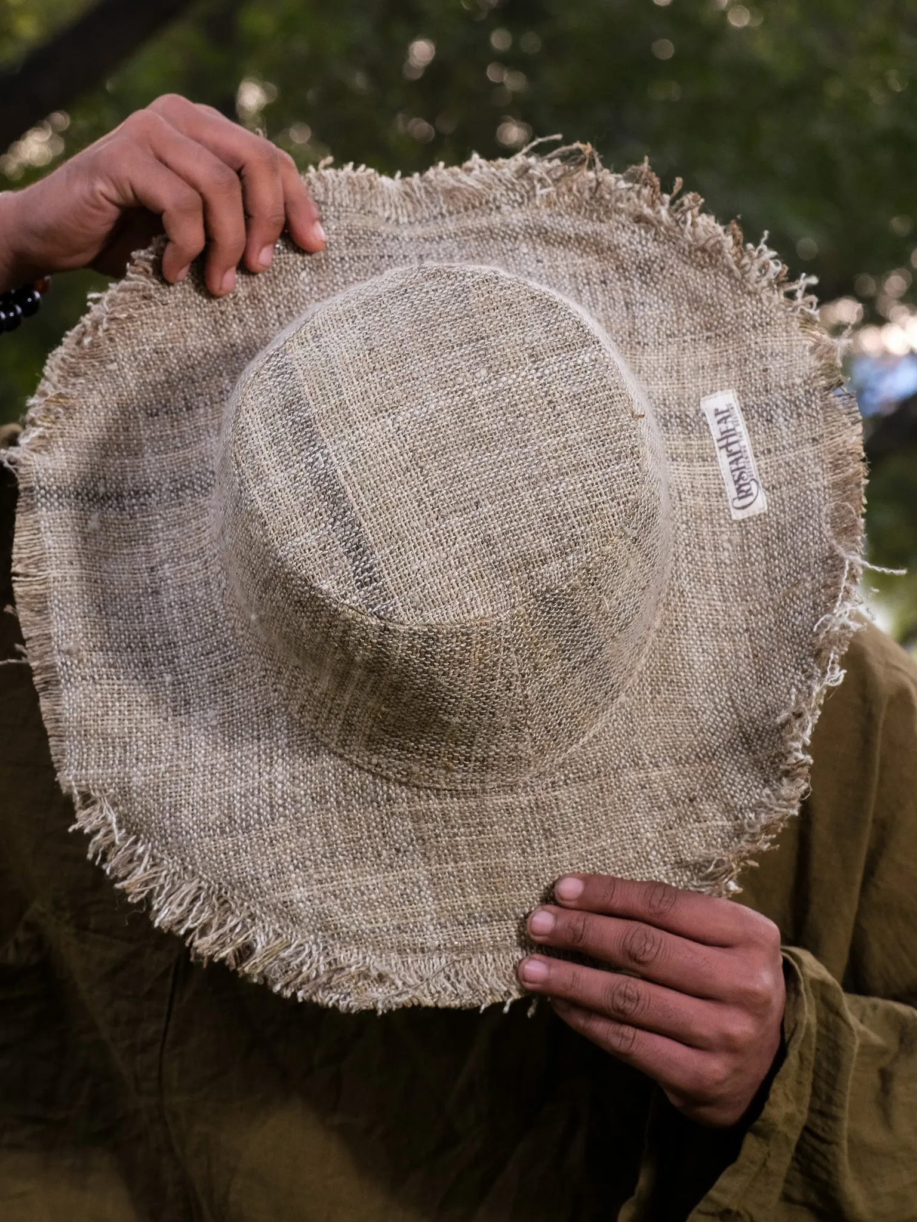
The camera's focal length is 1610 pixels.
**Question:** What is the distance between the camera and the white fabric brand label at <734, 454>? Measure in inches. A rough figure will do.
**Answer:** ~29 inches

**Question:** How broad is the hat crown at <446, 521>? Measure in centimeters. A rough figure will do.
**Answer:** ~18 centimeters

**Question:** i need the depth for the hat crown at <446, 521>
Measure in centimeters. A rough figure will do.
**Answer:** ~63 centimeters

